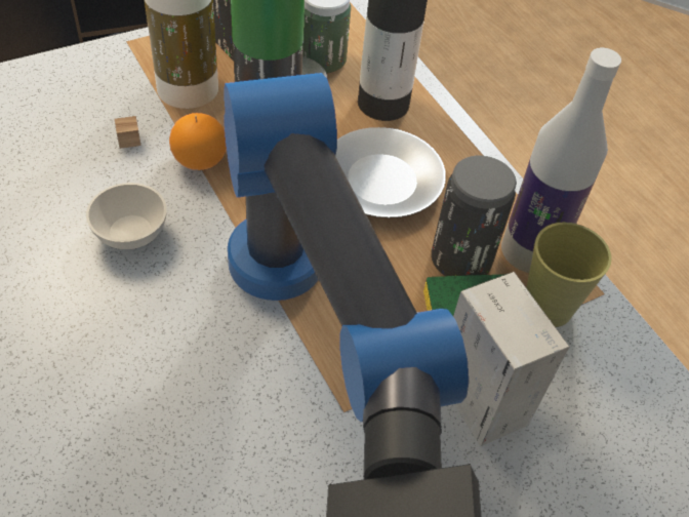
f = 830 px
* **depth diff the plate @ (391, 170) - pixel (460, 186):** 8.3 in
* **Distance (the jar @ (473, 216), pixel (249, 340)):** 11.3 in
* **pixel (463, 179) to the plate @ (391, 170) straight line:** 8.5 in
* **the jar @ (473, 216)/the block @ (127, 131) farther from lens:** the block
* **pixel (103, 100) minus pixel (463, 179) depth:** 10.2 in
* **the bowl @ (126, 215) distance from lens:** 40.9 in
